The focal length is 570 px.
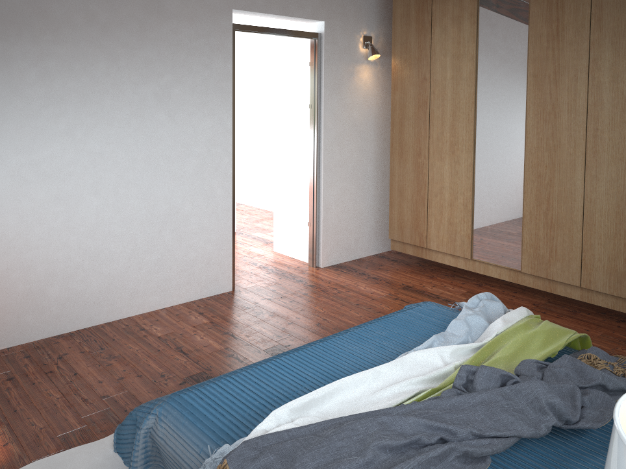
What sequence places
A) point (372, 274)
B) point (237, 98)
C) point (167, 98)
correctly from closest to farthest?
point (167, 98)
point (372, 274)
point (237, 98)

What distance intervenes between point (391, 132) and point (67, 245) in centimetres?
285

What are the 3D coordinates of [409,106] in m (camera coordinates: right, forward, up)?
(0.85, 4.88, 1.12)

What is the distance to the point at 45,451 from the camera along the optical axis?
2.62 m

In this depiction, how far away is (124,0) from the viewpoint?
11.7ft

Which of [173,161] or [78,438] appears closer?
[78,438]

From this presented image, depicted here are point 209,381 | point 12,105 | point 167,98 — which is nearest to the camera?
point 209,381

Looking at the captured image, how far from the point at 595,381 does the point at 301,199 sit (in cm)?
331

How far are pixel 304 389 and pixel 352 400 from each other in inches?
9.9

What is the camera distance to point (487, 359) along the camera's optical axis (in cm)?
267

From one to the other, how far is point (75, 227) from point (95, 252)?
22 cm

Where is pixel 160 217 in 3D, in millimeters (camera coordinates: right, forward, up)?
(-1078, 4061, 123)

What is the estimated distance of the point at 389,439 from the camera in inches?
75.0

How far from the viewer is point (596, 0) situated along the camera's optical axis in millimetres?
3551

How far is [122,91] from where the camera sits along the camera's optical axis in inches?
145

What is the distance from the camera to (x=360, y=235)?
17.9ft

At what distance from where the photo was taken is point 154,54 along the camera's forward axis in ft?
12.4

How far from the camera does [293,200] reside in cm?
539

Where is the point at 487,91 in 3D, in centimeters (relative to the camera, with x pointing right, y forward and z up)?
(136, 430, 111)

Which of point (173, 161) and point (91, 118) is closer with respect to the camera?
point (91, 118)

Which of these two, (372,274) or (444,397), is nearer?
(444,397)

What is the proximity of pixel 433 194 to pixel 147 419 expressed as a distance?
316cm

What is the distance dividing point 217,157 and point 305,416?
2.49 metres
